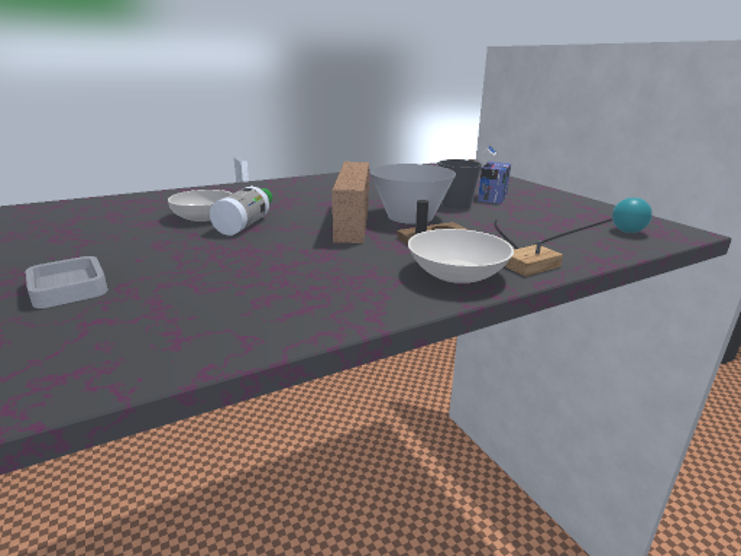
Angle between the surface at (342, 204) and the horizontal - 90 degrees
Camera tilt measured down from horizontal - 25 degrees
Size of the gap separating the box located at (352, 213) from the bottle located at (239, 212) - 11.8 cm
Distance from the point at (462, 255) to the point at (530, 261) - 8.9 cm
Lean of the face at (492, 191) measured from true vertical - 0 degrees
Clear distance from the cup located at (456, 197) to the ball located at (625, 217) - 23.1 cm
